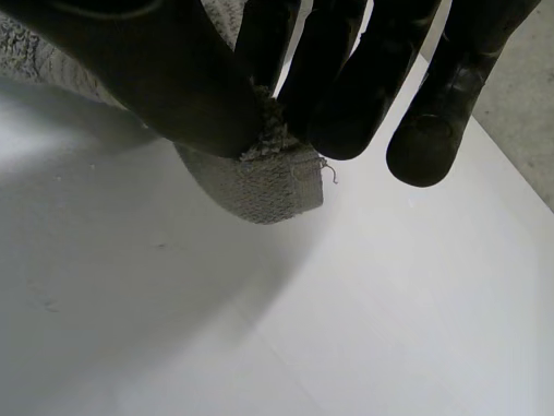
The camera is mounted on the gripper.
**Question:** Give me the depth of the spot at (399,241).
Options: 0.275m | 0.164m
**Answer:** 0.275m

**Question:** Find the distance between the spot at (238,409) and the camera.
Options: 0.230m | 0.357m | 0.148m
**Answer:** 0.148m

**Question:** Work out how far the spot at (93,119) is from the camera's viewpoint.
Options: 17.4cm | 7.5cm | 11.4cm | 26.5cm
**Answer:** 17.4cm

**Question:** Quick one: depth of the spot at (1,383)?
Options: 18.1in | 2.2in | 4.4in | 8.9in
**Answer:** 4.4in

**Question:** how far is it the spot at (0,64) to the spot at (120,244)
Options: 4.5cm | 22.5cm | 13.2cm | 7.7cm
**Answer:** 7.7cm

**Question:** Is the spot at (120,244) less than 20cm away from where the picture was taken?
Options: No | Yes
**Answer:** Yes

